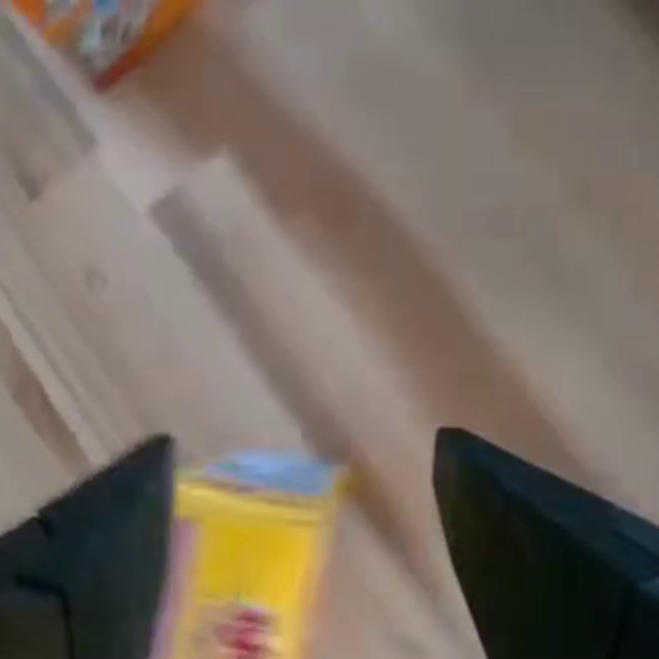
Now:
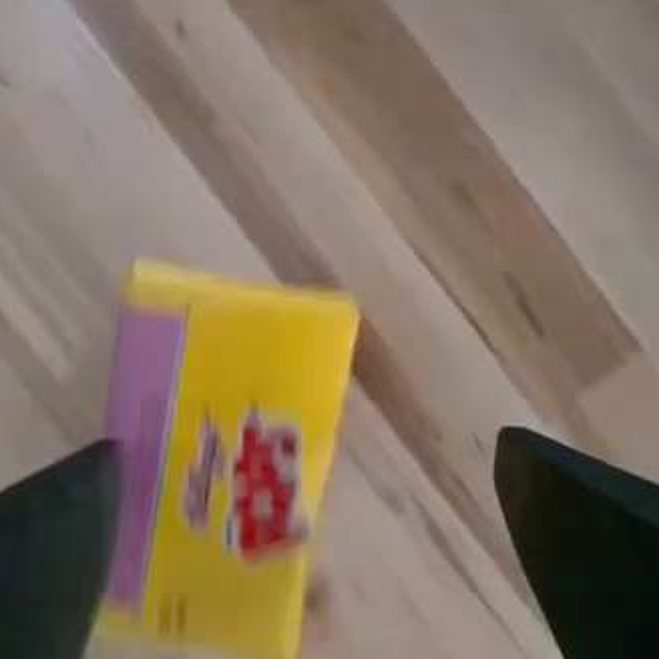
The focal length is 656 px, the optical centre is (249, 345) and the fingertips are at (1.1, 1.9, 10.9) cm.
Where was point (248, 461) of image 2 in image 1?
[240, 640]
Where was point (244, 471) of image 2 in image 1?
[237, 647]
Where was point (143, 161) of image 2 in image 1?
[207, 349]
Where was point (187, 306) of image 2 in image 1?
[206, 519]
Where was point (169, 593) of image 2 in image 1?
out of view
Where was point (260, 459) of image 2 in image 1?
[249, 638]
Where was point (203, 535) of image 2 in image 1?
out of view
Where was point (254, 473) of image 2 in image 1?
[244, 649]
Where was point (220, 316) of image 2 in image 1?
[228, 527]
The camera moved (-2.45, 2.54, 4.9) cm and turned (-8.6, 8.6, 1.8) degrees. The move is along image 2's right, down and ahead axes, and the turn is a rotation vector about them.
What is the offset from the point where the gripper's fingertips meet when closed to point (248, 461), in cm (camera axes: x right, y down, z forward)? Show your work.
Same point in image 1: (240, 640)
Lens distortion: small
With the camera's turn undone = (240, 640) rotated by (8.6, -8.6, -1.8) degrees = (151, 533)
Shift in x = 151 − 248 = -97 px
Pixels from centre = 151 − 249 = -98 px
Depth = (focal length × move right − pixels from centre × move ahead) ÷ shift = (656 × (-2.45) − (-98) × 4.9) ÷ (-97) = (-1607.2 − (-480.2)) ÷ (-97) = -1127 ÷ (-97) = 11.6 cm
Right of the camera = (x − centre x) × depth ÷ focal length = (248 − 249) × 11.6 ÷ 656 = 0.0 cm
Down from the camera = (y − centre y) × depth ÷ focal length = (461 − 345) × 11.6 ÷ 656 = 2.1 cm
From the fingertips = (right, down, depth) − fingertips = (0.0, 2.1, 11.6) − (1.1, 1.9, 10.9) = (-1.1, 0.2, 0.7) cm
Would the fingertips close on that exact spot? maybe
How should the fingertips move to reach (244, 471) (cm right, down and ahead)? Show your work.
Same point in image 1: (237, 647)
Lens distortion: small
With the camera's turn undone = (237, 647) rotated by (8.6, -8.6, -1.8) degrees = (148, 539)
Shift in x = 148 − 244 = -96 px
Pixels from centre = 148 − 249 = -101 px
Depth = (focal length × move right − pixels from centre × move ahead) ÷ shift = (656 × (-2.45) − (-101) × 4.9) ÷ (-96) = (-1607.2 − (-494.9)) ÷ (-96) = -1112.3 ÷ (-96) = 11.6 cm
Right of the camera = (x − centre x) × depth ÷ focal length = (244 − 249) × 11.6 ÷ 656 = -0.1 cm
Down from the camera = (y − centre y) × depth ÷ focal length = (471 − 345) × 11.6 ÷ 656 = 2.2 cm
From the fingertips = (right, down, depth) − fingertips = (-0.1, 2.2, 11.6) − (1.1, 1.9, 10.9) = (-1.2, 0.3, 0.7) cm
Would the fingertips close on that exact spot? maybe
